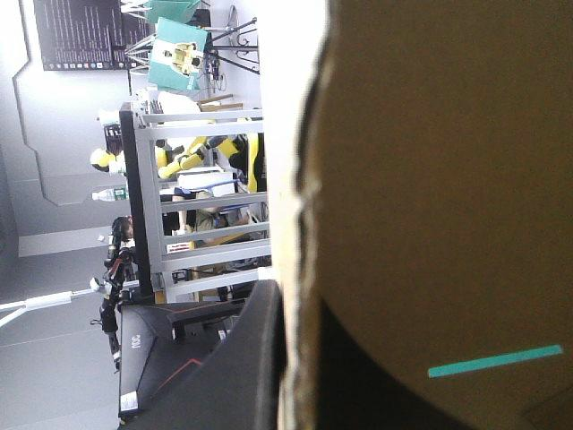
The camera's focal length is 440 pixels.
closest to lens, the spot at column 31, row 356 or the spot at column 38, row 230: the spot at column 31, row 356
the spot at column 219, row 87 depth from viewpoint: 4.99 m
depth reading for the spot at column 156, row 330: 1.76 m
camera depth of the spot at column 313, row 277: 0.10 m
the spot at column 259, row 310 observed depth: 0.10 m
spatial distance the spot at column 219, row 87 to the spot at column 31, row 356: 3.15 m
3D distance between the spot at column 156, row 330 and the spot at column 313, row 277: 1.81 m
camera depth of the spot at column 58, row 329: 3.97 m
